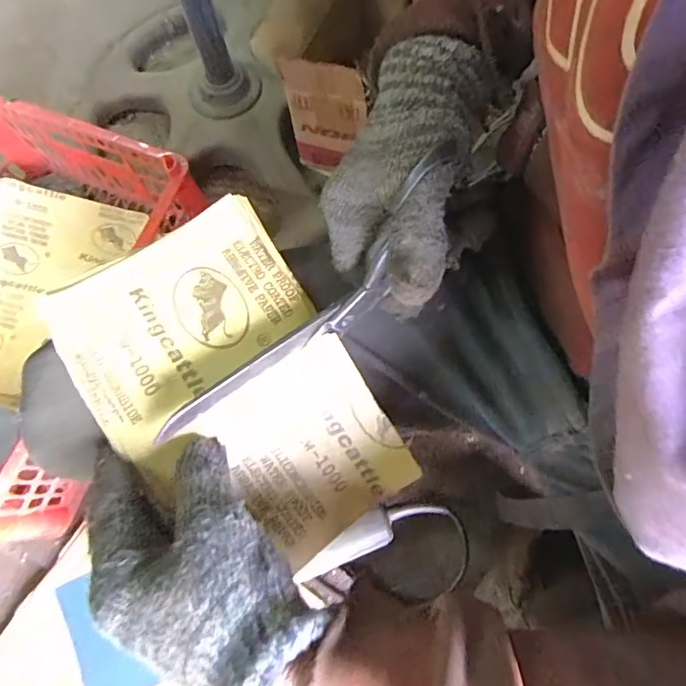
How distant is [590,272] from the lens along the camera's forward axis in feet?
0.766

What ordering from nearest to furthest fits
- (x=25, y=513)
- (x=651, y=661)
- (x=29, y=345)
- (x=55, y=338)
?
(x=651, y=661)
(x=55, y=338)
(x=25, y=513)
(x=29, y=345)

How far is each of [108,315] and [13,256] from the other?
442 millimetres

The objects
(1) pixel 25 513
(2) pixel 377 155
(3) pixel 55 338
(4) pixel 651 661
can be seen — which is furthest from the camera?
(1) pixel 25 513

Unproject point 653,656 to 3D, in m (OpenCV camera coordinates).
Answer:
(0.133, 0.133, 0.211)

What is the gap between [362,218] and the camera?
296 mm

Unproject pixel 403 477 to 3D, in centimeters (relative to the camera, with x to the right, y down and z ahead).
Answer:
(4.0, 8.9, 32.8)

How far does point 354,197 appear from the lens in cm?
29.2

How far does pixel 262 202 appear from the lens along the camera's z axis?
2.327 feet

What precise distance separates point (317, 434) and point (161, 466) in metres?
0.095

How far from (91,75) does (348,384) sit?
2.347ft

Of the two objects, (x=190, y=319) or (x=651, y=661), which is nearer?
(x=651, y=661)

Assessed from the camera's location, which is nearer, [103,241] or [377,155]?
[377,155]

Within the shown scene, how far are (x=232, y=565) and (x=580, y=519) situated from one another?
25.4 centimetres

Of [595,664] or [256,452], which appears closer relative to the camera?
[595,664]

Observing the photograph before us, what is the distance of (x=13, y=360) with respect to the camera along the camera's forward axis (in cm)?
60.6

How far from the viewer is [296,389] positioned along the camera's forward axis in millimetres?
315

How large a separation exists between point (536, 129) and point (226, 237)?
0.686 feet

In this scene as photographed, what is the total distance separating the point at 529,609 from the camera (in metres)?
0.444

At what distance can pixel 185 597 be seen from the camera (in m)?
0.216

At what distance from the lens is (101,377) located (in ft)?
0.989

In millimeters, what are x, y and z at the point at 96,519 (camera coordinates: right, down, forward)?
(-126, 90, 253)

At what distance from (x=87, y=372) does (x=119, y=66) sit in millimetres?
635
